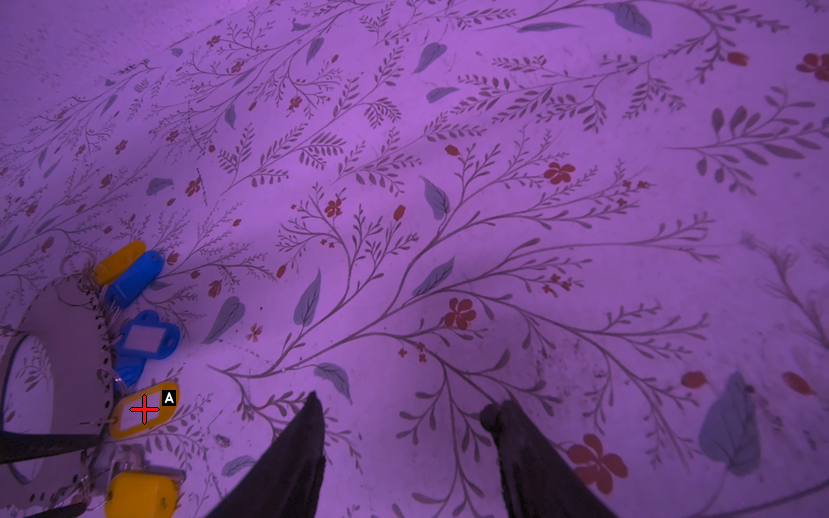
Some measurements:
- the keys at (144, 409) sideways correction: 164 millimetres to the left
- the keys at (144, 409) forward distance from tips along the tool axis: 58 millimetres
